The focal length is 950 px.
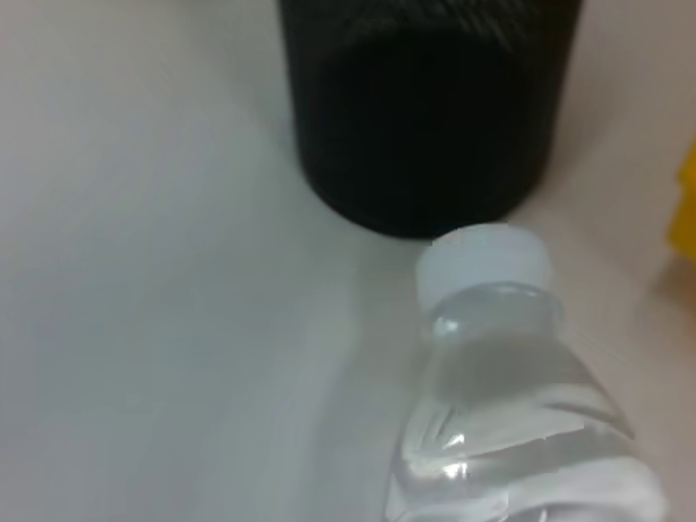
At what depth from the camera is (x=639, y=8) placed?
32.6cm

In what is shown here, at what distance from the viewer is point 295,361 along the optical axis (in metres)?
0.263

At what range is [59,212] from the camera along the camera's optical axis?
0.295 metres

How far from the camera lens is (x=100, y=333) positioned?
0.271m

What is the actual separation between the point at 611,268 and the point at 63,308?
0.158 metres

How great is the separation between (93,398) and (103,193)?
0.231 ft

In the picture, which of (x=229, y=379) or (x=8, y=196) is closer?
(x=229, y=379)

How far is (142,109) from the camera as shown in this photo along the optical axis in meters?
0.316

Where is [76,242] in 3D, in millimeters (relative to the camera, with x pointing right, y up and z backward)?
(-82, 6, -289)

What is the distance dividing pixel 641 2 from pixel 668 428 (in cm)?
15.2

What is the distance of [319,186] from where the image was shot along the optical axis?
0.284 m

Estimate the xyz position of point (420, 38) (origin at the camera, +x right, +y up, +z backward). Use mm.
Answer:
(16, 49, -214)

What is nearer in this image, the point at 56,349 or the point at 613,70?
the point at 56,349

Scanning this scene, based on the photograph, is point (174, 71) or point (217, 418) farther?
point (174, 71)

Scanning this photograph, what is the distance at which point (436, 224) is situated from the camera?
277 mm

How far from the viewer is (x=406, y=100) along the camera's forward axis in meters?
0.233

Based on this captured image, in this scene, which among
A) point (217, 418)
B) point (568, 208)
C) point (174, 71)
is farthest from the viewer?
point (174, 71)

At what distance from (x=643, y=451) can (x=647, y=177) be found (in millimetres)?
88

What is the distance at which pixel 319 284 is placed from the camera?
0.907 feet

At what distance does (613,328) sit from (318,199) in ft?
0.309

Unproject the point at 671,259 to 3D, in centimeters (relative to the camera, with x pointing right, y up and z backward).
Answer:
(9.1, 0.0, -27.5)

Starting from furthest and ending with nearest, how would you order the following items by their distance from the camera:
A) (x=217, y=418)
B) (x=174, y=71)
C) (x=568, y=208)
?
(x=174, y=71) > (x=568, y=208) > (x=217, y=418)
